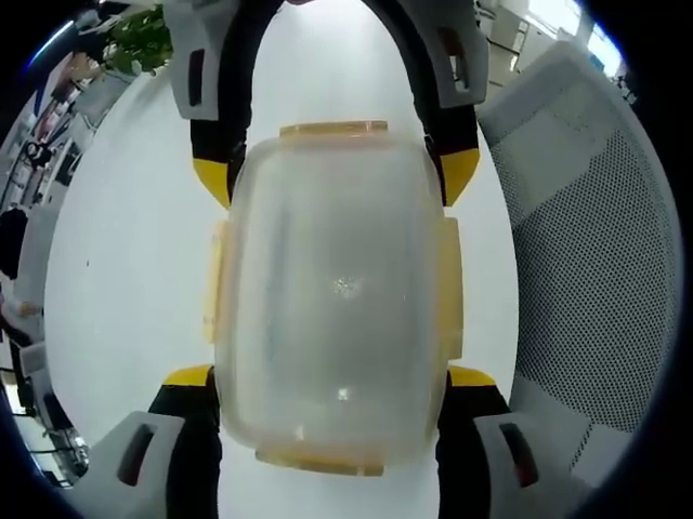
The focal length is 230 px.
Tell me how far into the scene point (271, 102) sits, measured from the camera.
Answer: The depth is 223mm.
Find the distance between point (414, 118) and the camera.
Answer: 198mm from the camera.
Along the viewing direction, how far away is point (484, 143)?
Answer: 186mm from the camera.
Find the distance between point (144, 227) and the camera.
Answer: 204mm.
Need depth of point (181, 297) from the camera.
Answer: 177mm from the camera.
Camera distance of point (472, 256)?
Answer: Approximately 162mm.
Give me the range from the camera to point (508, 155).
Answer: Around 185mm.
